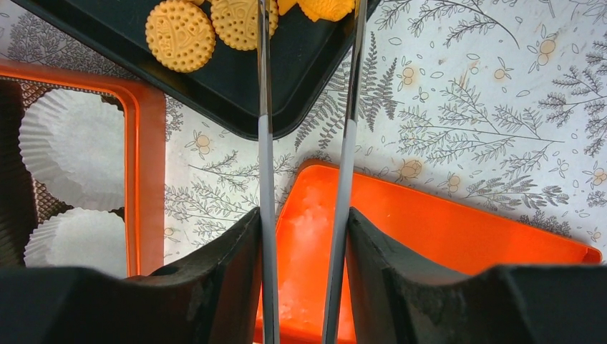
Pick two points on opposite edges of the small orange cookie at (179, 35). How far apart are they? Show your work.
Actual span ≈ 4.7 cm
Edges: (151, 49), (209, 21)
Apparent span = √((209 - 151)² + (49 - 21)²) = 64 px
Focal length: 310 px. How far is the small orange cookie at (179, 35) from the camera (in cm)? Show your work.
Depth = focal length · actual span / apparent span = 310 · 4.7 / 64 = 22.8 cm
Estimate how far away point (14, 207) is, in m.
0.237
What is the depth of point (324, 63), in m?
0.232
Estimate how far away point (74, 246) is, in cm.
28.0
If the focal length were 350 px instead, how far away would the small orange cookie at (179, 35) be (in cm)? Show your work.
Depth = focal length · actual span / apparent span = 350 · 4.7 / 64 = 25.7 cm
